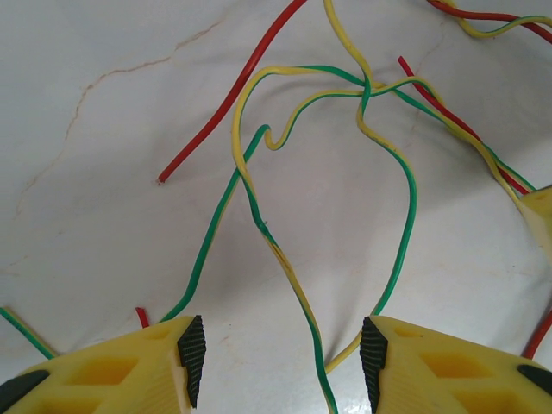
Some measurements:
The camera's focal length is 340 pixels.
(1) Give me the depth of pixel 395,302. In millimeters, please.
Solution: 160 mm.
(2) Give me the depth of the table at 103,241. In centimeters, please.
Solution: 14.7 cm.
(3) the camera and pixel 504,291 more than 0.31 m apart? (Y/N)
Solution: N.
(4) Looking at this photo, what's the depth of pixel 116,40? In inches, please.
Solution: 6.2 in.
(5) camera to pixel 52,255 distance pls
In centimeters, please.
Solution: 14.3 cm.
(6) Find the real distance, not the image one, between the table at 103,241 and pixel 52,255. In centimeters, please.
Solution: 2.2 cm.
